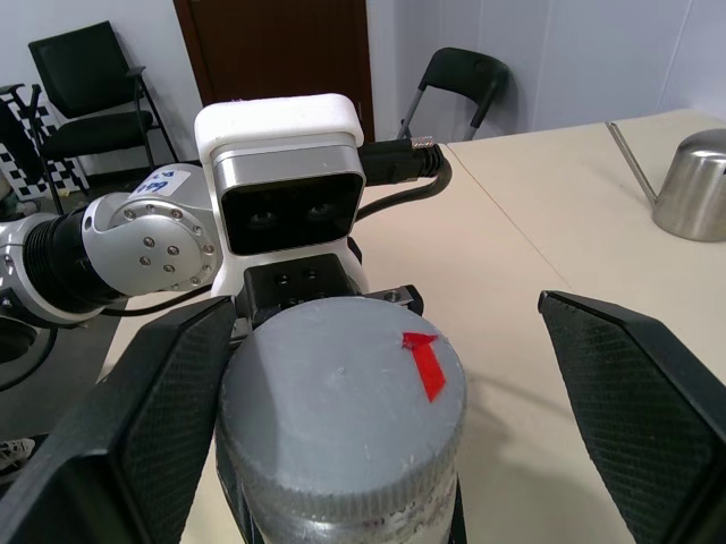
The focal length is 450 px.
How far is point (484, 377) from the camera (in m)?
0.323
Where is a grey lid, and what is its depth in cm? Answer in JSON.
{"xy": [334, 433], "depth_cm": 7.5}
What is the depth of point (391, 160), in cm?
14.3
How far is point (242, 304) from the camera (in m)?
0.163
